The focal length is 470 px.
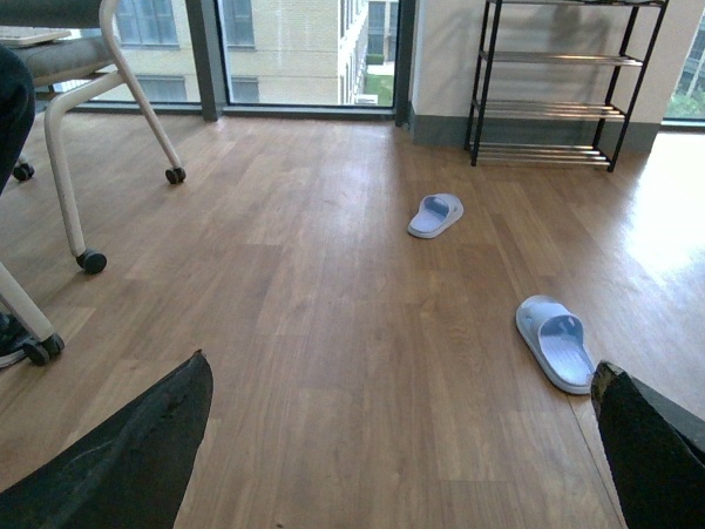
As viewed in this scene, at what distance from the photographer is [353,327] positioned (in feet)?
2.90

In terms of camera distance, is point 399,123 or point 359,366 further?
point 399,123

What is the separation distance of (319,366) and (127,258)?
59.1 cm

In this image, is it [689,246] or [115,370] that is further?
[689,246]

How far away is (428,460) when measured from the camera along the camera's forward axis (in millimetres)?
640

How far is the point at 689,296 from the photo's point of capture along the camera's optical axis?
96.5 centimetres

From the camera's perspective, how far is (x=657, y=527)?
0.08m

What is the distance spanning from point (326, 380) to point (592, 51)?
57.71 inches

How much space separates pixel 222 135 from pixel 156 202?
0.65m

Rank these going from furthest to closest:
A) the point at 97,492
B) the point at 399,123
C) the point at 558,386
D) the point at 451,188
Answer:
the point at 399,123 > the point at 451,188 > the point at 558,386 > the point at 97,492

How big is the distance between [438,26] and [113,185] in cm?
117.9

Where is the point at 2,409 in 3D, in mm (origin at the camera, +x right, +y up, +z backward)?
(-535, -223, -710)

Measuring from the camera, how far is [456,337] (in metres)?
0.86

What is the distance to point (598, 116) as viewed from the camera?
1648mm

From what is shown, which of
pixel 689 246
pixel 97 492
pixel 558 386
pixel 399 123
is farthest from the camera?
pixel 399 123

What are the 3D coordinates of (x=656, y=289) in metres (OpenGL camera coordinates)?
(0.651, -0.053, -0.989)

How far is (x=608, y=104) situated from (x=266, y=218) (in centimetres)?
128.2

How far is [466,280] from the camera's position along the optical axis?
3.345 feet

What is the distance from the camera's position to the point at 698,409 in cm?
71.2

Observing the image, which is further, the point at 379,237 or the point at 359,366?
the point at 379,237

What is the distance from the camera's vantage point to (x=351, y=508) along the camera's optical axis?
1.909 ft

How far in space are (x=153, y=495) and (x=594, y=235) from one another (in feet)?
4.24

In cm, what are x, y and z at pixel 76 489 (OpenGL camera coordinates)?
(-3.7, -3.0, -6.2)
